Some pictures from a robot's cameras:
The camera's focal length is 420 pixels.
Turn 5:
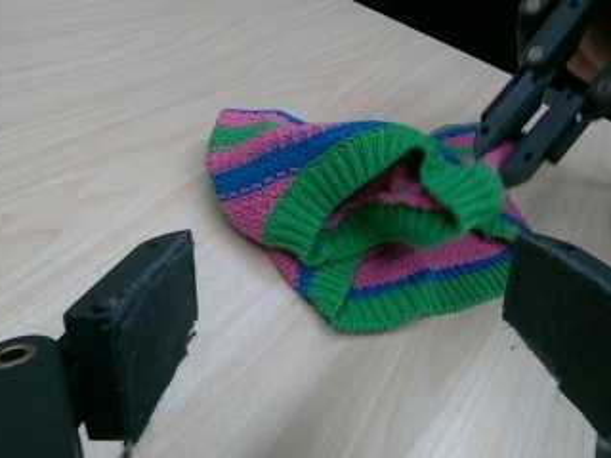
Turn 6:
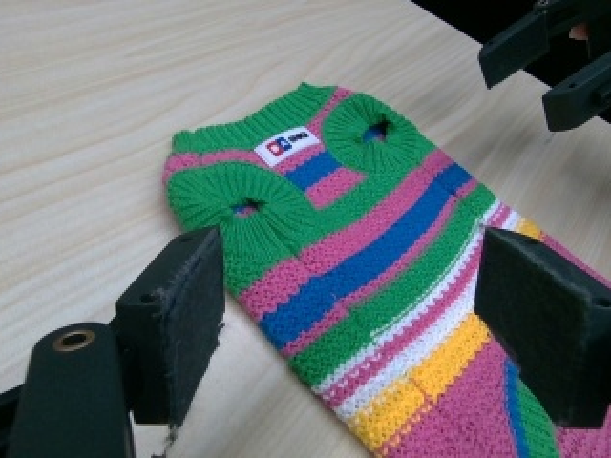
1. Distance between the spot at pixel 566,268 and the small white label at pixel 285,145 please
6.4 inches
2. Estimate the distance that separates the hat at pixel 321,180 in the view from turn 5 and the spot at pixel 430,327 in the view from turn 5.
3.4 inches
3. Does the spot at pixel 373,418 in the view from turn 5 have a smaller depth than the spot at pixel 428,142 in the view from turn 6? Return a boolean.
true
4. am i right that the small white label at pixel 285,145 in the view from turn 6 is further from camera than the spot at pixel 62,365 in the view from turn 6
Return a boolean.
true
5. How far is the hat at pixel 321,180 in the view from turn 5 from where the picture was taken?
7.2 inches
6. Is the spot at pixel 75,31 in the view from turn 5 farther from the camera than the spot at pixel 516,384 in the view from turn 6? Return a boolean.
true
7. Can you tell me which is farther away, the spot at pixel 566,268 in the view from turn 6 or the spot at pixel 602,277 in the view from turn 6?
the spot at pixel 602,277 in the view from turn 6
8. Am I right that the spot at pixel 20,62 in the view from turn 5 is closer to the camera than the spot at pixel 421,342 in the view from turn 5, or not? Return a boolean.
false
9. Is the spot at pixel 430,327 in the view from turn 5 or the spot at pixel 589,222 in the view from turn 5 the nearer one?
the spot at pixel 430,327 in the view from turn 5
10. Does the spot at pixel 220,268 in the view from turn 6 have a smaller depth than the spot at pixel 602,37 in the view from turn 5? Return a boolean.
true
